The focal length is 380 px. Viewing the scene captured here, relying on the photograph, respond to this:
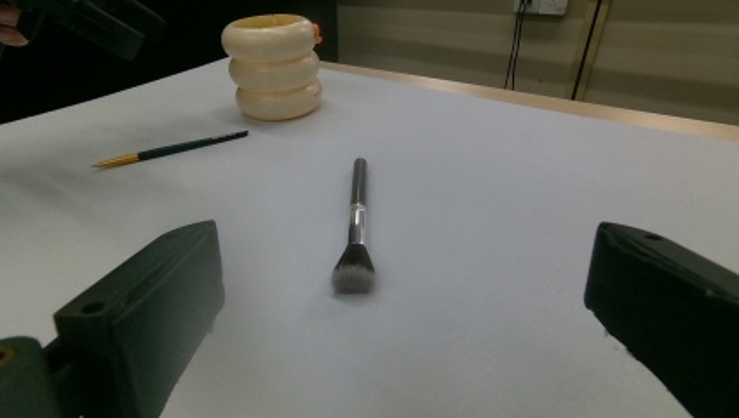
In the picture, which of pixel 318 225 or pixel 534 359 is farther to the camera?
pixel 318 225

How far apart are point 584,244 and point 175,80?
0.603m

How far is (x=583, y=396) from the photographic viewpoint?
0.166m

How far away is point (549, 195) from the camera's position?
290 millimetres

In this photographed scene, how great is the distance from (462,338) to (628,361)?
77 mm

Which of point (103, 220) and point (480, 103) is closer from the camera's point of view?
point (103, 220)

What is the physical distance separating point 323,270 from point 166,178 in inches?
7.75

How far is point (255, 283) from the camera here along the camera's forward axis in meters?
0.232

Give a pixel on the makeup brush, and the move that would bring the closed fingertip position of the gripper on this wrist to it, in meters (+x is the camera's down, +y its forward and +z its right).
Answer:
(354, 216), offset (0.000, 0.154, -0.019)

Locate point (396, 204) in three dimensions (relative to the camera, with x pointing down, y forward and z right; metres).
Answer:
(-0.002, 0.291, 0.021)

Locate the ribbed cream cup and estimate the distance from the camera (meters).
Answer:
[269,67], 0.394 meters

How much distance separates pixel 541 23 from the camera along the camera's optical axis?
1.312m

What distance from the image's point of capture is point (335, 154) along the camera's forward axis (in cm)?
36.3

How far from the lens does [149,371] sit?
62 millimetres

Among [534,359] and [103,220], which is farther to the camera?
[103,220]

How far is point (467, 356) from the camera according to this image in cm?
18.5

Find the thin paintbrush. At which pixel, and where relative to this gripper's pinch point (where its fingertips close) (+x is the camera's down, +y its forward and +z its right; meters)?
(175, 150), offset (-0.064, 0.268, -0.204)

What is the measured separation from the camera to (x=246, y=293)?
0.740 ft

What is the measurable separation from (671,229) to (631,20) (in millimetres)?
1295

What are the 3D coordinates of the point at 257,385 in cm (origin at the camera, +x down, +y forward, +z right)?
(8.4, 17.8, -5.3)
